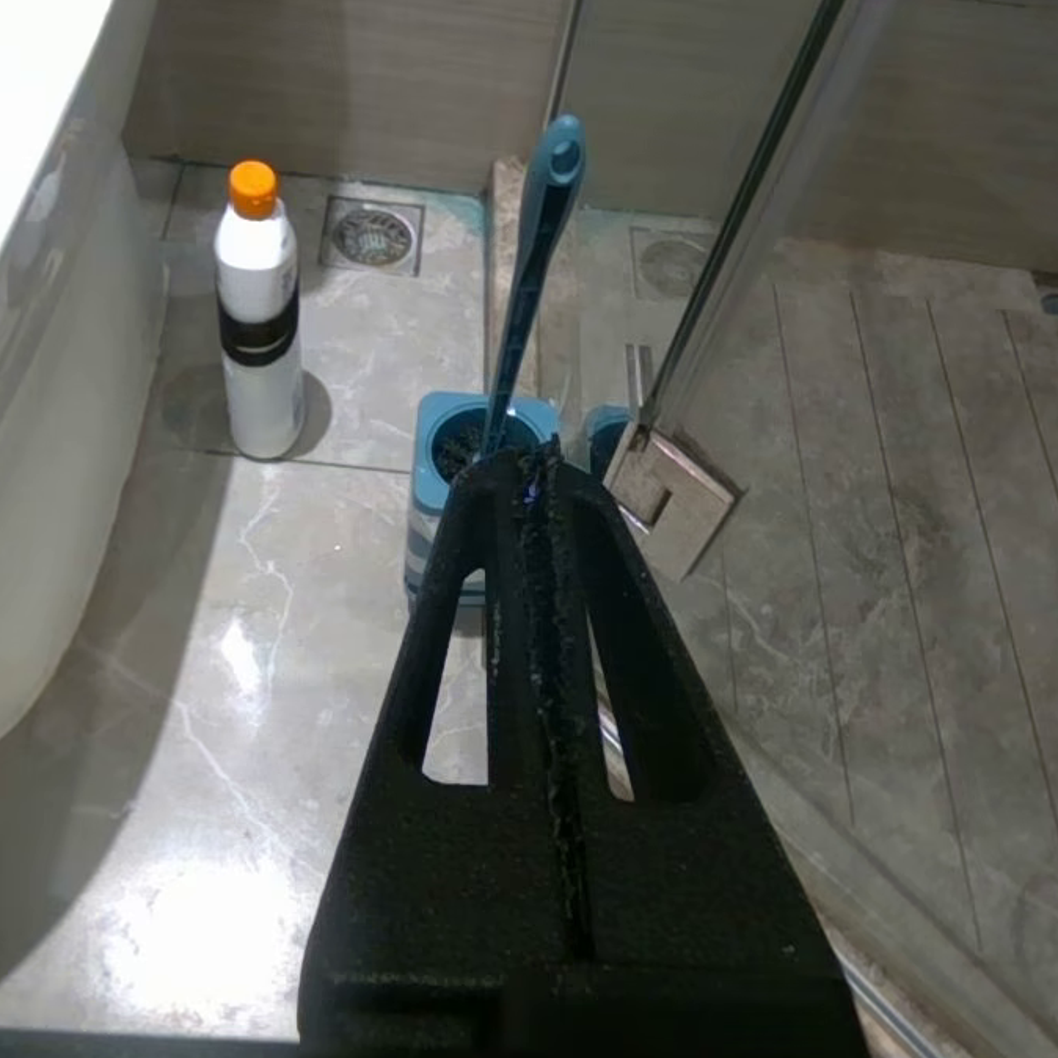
The width of the white bottle is six centimetres.
Looking through the camera, the white bottle is about seventy-two centimetres away.
